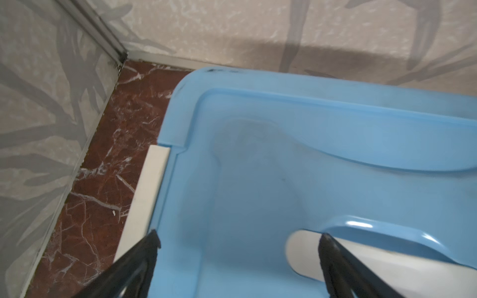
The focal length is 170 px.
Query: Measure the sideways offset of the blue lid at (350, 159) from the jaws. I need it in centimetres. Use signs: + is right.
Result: 8.2
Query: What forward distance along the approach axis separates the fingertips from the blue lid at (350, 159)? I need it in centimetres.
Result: 4.1
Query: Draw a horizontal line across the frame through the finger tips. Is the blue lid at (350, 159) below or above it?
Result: above
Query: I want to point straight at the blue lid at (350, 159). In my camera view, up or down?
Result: up
